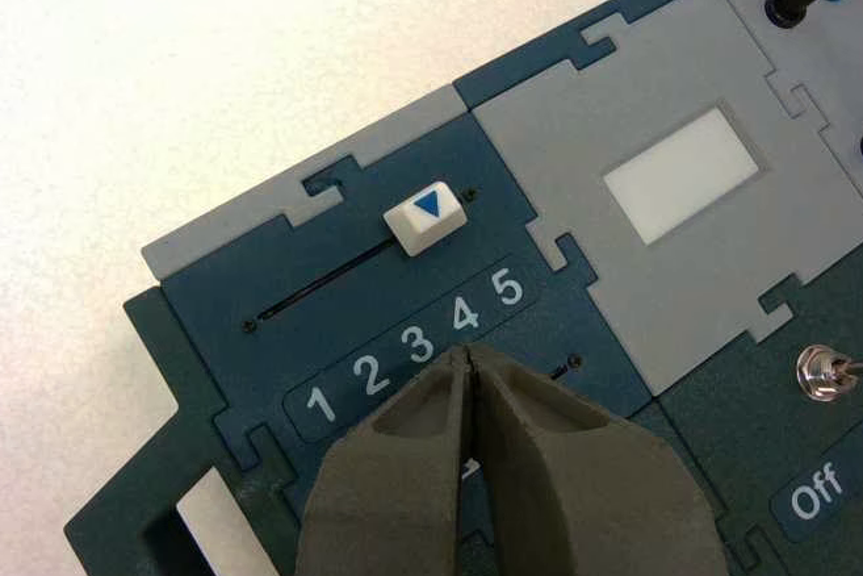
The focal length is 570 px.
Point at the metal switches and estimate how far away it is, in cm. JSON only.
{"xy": [837, 371], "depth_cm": 16.4}
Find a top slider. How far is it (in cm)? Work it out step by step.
Pixel: (426, 216)
Endpoints: (396, 237), (456, 198)
Size in pixels = √((456 - 396)² + (237 - 198)²) = 72 px
Actual size ≈ 1.9 cm
Distance = focal length · actual size / size in pixels = 570 · 1.9 / 72 = 15.0 cm
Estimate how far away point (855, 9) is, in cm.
19.4
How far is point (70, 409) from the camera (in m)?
0.219
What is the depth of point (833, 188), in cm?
18.2
